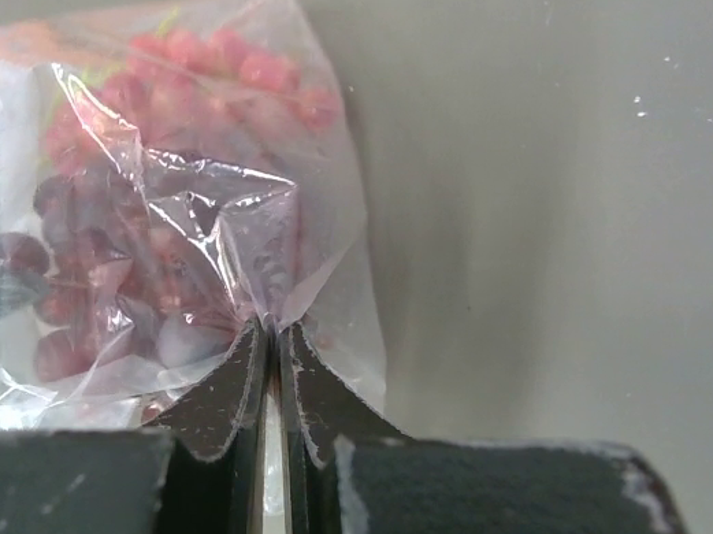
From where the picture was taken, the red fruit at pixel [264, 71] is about 25 centimeters away.
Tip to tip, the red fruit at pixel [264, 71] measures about 3 centimeters.
